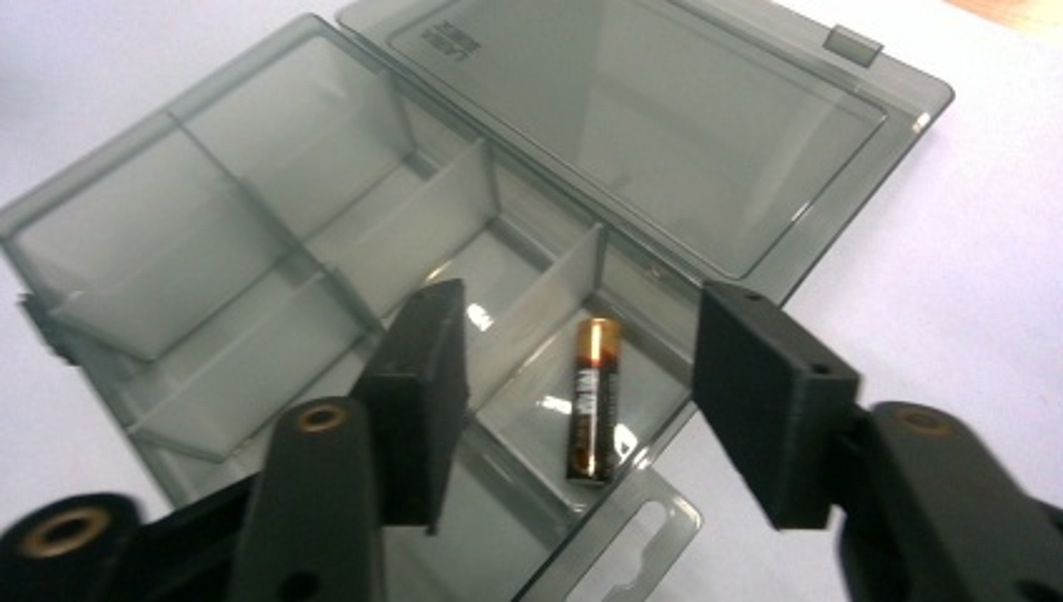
What's the black-and-copper battery seen at column 592, row 455's width?

1.2 centimeters

Next: overall length of the black-and-copper battery seen at column 592, row 455.
A: 5.1 centimeters B: 2.3 centimeters C: 11.1 centimeters D: 1.1 centimeters

A: 5.1 centimeters

how far away is the black-and-copper battery seen at column 592, row 455 from the camera in this shot
A: 33.1 centimeters B: 7.7 centimeters C: 68.6 centimeters D: 16.0 centimeters

D: 16.0 centimeters

